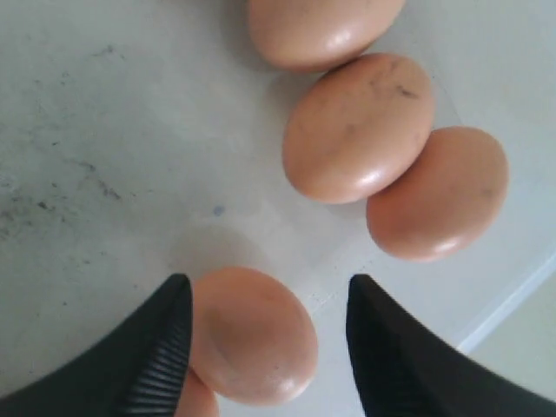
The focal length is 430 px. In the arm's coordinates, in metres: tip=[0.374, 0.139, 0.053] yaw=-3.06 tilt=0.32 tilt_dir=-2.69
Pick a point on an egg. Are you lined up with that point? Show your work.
Egg: at (251, 334)
Going straight down, the gripper lands at: (247, 261)
Error right in the picture ≈ -0.003 m
Error up in the picture ≈ -0.016 m
Picture right, in the arm's axes = (cos(yaw), sin(yaw)) = (cos(-3.06), sin(-3.06)) = (-0.997, -0.082)
Picture up, in the arm's axes = (-sin(yaw), cos(yaw)) = (0.082, -0.997)
Move = error right × picture right + error up × picture up = -0.003 × (-0.997, -0.082) + (-0.016) × (0.082, -0.997) = (0.002, 0.016) m
Target = tip + move = (0.374, 0.139) + (0.002, 0.016) = (0.376, 0.155) m
Length of the move = √(0.002² + 0.016²) = 0.016 m
Lined up (within 0.02 m)? 0.016 < 0.02, so yes
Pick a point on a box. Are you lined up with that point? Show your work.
Box: at (103, 156)
Going straight down, the gripper lands at: (247, 261)
Error right in the picture ≈ -0.045 m
Error up in the picture ≈ 0.033 m
Picture right, in the arm's axes = (cos(yaw), sin(yaw)) = (cos(-3.06), sin(-3.06)) = (-0.997, -0.082)
Picture up, in the arm's axes = (-sin(yaw), cos(yaw)) = (0.082, -0.997)
Move = error right × picture right + error up × picture up = -0.045 × (-0.997, -0.082) + 0.033 × (0.082, -0.997) = (0.048, -0.029) m
Target = tip + move = (0.374, 0.139) + (0.048, -0.029) = (0.422, 0.110) m
Length of the move = √(0.048² + (-0.029)²) = 0.056 m
Lined up (within 0.02 m)? 0.056 ≥ 0.02, so no
